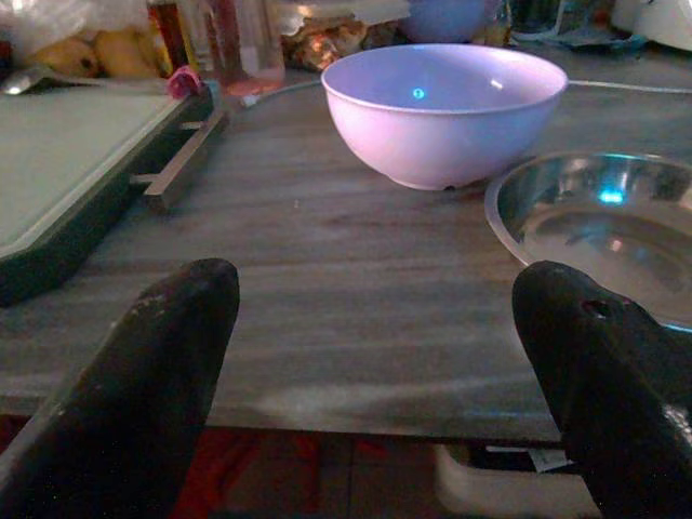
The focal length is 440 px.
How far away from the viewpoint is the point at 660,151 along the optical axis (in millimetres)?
311

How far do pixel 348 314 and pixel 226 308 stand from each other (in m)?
0.115

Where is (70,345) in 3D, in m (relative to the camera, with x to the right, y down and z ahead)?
(-0.123, 0.038, 0.194)

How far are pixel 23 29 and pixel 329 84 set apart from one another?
1.055 feet

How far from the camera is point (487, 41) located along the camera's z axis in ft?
1.687

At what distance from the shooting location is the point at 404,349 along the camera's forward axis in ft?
0.612

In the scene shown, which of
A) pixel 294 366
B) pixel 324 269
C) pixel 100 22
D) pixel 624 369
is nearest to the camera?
pixel 624 369

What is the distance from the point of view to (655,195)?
0.778 feet

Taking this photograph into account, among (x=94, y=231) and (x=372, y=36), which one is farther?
(x=372, y=36)

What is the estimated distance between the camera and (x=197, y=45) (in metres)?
0.431

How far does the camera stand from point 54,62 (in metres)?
0.396

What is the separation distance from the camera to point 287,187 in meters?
0.297

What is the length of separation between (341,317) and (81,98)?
1.101ft

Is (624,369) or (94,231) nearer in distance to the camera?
(624,369)

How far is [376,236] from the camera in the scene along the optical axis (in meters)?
0.250

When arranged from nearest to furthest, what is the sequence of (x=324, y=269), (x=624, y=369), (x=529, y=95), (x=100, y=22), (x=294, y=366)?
1. (x=624, y=369)
2. (x=294, y=366)
3. (x=324, y=269)
4. (x=529, y=95)
5. (x=100, y=22)

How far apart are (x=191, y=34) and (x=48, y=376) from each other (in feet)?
1.187

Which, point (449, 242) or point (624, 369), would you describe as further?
point (449, 242)

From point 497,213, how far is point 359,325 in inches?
3.38

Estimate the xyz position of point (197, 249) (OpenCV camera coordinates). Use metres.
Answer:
(-0.084, -0.005, 0.247)

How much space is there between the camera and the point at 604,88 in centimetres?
42.5

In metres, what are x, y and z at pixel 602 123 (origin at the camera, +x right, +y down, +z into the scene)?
(0.207, -0.110, 0.356)

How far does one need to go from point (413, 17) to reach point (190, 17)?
27.2cm
